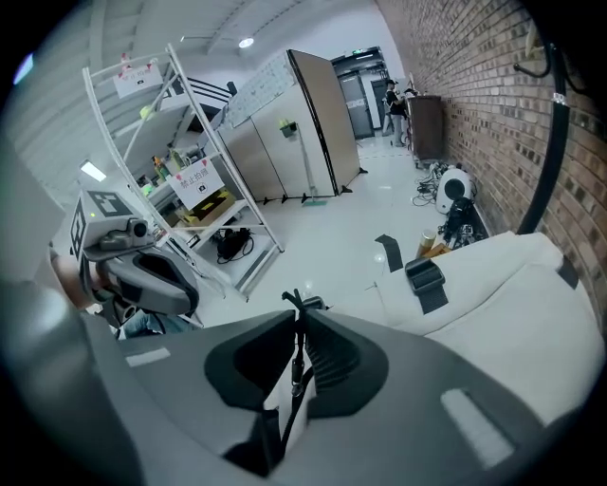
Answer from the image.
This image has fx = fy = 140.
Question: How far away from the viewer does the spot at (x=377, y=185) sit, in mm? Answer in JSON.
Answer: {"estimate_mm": 1735}

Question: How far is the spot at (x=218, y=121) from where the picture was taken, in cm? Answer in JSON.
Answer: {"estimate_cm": 177.1}

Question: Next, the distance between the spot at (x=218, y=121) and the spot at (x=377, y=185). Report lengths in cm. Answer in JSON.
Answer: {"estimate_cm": 271.8}

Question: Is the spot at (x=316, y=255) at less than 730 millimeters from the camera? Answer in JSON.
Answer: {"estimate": false}

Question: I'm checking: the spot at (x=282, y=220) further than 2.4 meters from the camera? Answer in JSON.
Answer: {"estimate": false}

